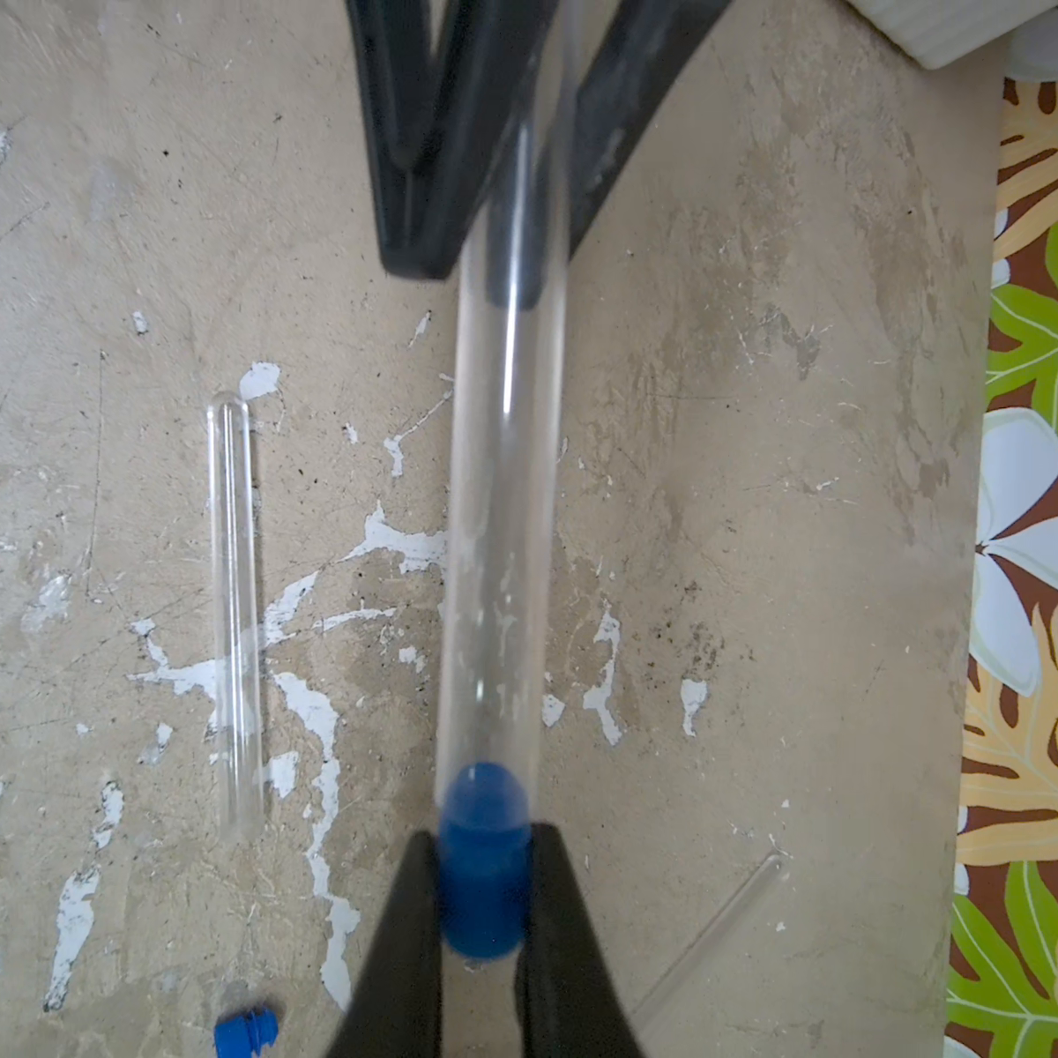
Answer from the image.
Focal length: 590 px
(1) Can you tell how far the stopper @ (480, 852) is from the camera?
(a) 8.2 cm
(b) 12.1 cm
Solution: (a)
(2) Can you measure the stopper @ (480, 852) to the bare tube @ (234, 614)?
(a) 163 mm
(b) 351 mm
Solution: (a)
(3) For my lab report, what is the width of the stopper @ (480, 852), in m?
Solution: 0.013 m.
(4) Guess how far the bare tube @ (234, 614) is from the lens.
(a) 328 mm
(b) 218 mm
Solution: (b)
